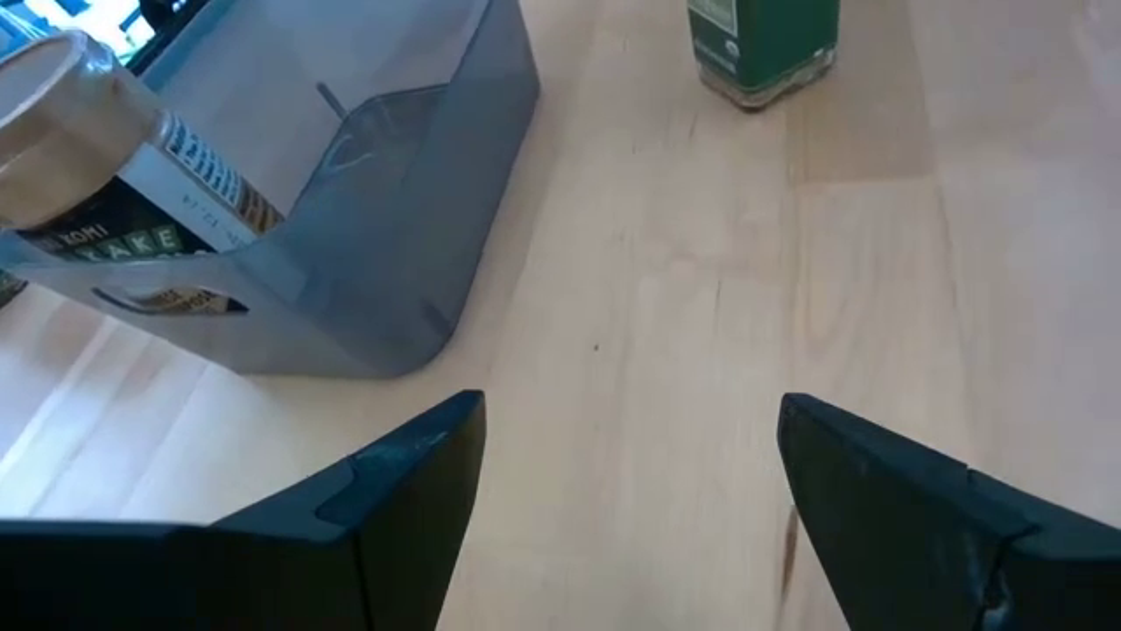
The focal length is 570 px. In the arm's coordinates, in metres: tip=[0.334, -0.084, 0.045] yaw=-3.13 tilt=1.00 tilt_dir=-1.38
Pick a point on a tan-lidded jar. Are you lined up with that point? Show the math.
Tan-lidded jar: pixel (123, 191)
Going straight down, the gripper lands at: (661, 513)
Offset right in the image ≈ -0.136 m
Offset up in the image ≈ 0.078 m
Image right, in the arm's axes = (cos(yaw), sin(yaw)) = (cos(-3.13), sin(-3.13)) = (-1.000, -0.012)
Image up, in the arm's axes = (-sin(yaw), cos(yaw)) = (0.012, -1.000)
Move = offset right × image right + offset up × image up = -0.136 × (-1.000, -0.012) + 0.078 × (0.012, -1.000) = (0.137, -0.076) m
New position = tip + move = (0.334, -0.084) + (0.137, -0.076) = (0.471, -0.160) m
Distance to move = √(0.137² + (-0.076)²) = 0.157 m
Lined up (within 0.02 m)? 0.157 ≥ 0.02, so no
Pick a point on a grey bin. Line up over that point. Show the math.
Grey bin: pixel (359, 99)
Going straight down, the gripper lands at: (661, 513)
Offset right in the image ≈ -0.145 m
Offset up in the image ≈ 0.242 m
Image right, in the arm's axes = (cos(yaw), sin(yaw)) = (cos(-3.13), sin(-3.13)) = (-1.000, -0.012)
Image up, in the arm's axes = (-sin(yaw), cos(yaw)) = (0.012, -1.000)
Move = offset right × image right + offset up × image up = -0.145 × (-1.000, -0.012) + 0.242 × (0.012, -1.000) = (0.148, -0.240) m
New position = tip + move = (0.334, -0.084) + (0.148, -0.240) = (0.482, -0.324) m
Distance to move = √(0.148² + (-0.240)²) = 0.282 m
Lined up already (within 0.02 m)? 0.282 ≥ 0.02, so no
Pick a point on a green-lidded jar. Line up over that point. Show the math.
Green-lidded jar: pixel (764, 41)
Going straight down, the gripper lands at: (661, 513)
Offset right in the image ≈ 0.060 m
Offset up in the image ≈ 0.160 m
Image right, in the arm's axes = (cos(yaw), sin(yaw)) = (cos(-3.13), sin(-3.13)) = (-1.000, -0.012)
Image up, in the arm's axes = (-sin(yaw), cos(yaw)) = (0.012, -1.000)
Move = offset right × image right + offset up × image up = 0.060 × (-1.000, -0.012) + 0.160 × (0.012, -1.000) = (-0.058, -0.161) m
New position = tip + move = (0.334, -0.084) + (-0.058, -0.161) = (0.276, -0.245) m
Distance to move = √((-0.058)² + (-0.161)²) = 0.171 m
Lined up already (within 0.02 m)? 0.171 ≥ 0.02, so no
